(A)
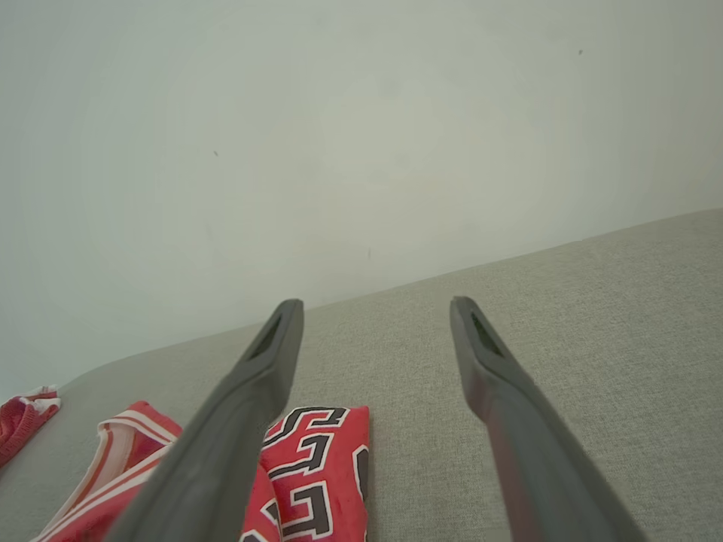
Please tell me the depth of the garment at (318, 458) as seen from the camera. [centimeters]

Approx. 21.2 centimeters.

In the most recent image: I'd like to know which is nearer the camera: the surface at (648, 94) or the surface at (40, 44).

The surface at (648, 94).

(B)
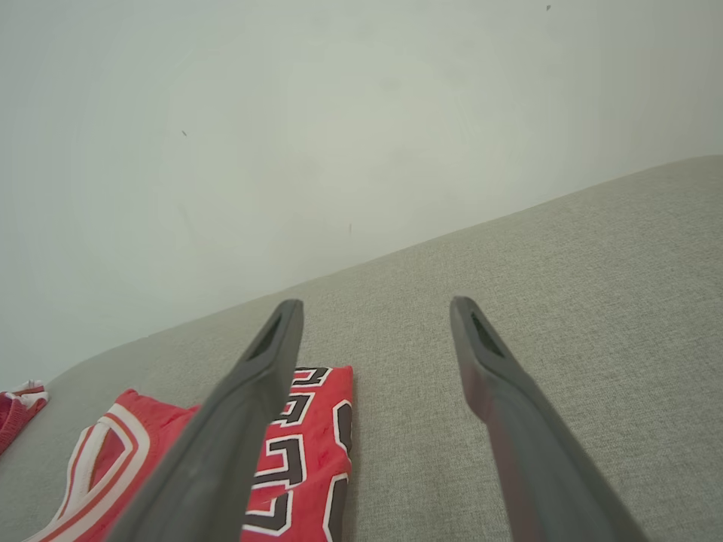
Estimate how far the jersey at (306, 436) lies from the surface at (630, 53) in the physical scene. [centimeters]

Approx. 63.3 centimeters.

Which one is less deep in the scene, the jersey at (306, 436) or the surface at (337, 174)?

The jersey at (306, 436).

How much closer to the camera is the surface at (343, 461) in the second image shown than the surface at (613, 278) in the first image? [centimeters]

12.5 centimeters.

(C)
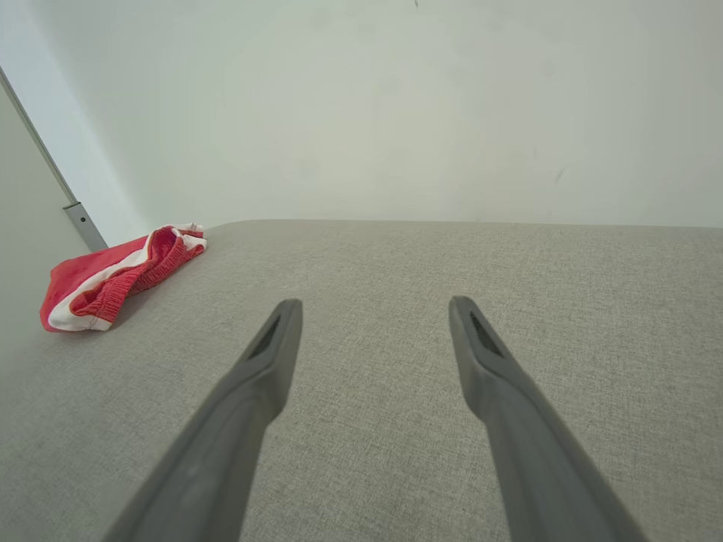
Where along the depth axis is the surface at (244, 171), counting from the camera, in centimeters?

Approx. 83.0 centimeters.

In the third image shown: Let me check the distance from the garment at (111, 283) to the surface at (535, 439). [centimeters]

Approx. 42.8 centimeters.

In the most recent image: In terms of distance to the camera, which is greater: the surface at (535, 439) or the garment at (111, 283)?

The garment at (111, 283).

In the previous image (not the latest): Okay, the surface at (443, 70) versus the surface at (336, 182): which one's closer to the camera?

The surface at (443, 70).

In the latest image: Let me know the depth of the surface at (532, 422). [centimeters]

Approx. 6.7 centimeters.

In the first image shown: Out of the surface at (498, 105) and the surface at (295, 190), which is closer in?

The surface at (498, 105).

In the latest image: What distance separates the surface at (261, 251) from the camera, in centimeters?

Approx. 45.7 centimeters.

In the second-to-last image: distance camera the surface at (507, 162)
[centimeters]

Approx. 57.3 centimeters.

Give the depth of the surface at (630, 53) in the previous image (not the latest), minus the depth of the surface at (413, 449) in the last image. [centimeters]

31.3 centimeters.

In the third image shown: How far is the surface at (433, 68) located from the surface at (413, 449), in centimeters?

Approx. 52.4 centimeters.

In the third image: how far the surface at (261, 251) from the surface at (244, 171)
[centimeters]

Approx. 43.9 centimeters.

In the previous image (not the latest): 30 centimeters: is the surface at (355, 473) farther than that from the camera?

No.

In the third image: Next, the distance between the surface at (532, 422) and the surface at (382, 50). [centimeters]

Approx. 60.7 centimeters.

